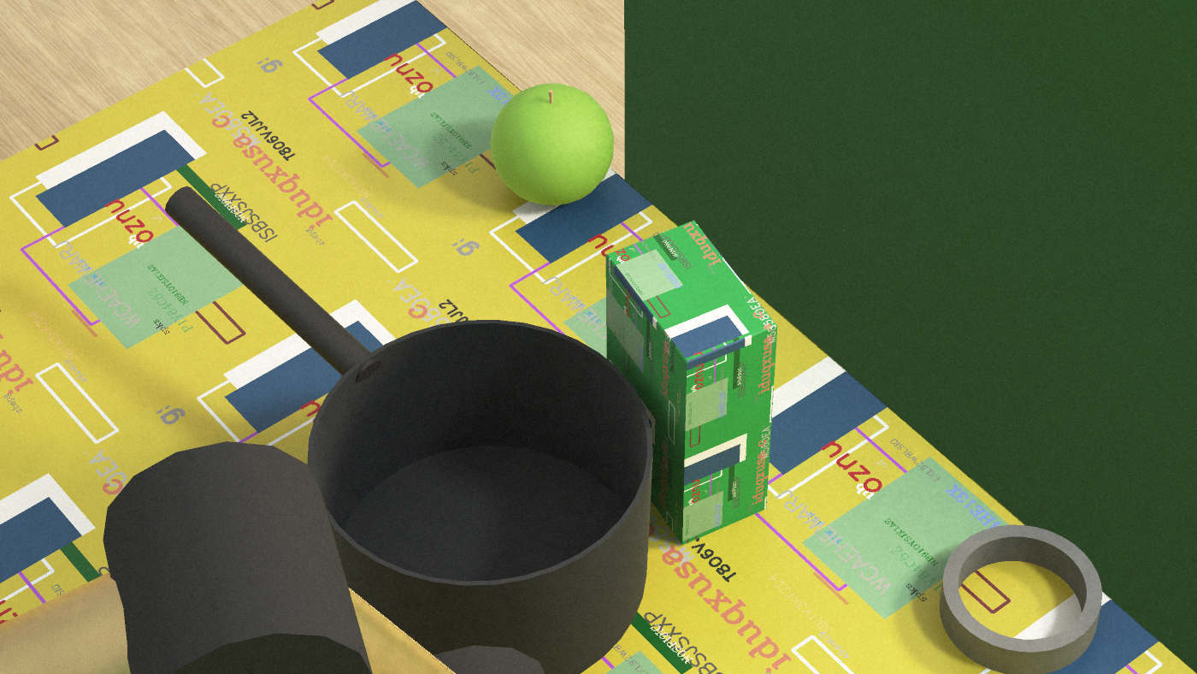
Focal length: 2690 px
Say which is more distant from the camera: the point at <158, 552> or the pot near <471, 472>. pot near <471, 472>
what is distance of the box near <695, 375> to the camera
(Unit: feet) 5.1
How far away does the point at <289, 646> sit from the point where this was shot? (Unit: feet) 3.8
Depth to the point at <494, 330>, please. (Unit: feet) 5.3
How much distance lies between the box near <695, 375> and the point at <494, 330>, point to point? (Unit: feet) 0.5
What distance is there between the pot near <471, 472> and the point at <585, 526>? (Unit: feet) 0.3
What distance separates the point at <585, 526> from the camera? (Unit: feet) 5.4
